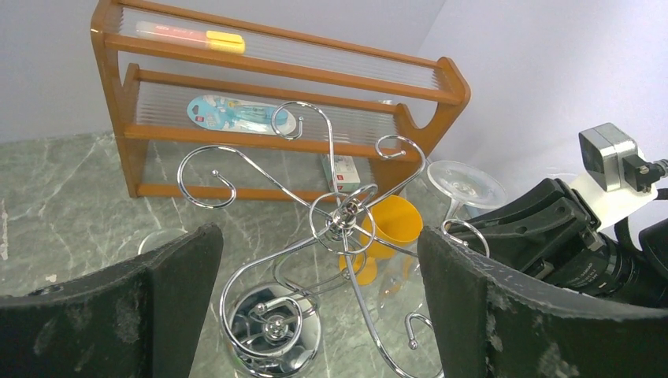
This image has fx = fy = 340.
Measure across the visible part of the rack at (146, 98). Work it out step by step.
Physical size: about 49.0 cm
Edges: (105, 98), (468, 98)
Apparent size = 468 - 105 = 363 px
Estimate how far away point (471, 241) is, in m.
0.299
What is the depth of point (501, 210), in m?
0.314
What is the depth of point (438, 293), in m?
0.120
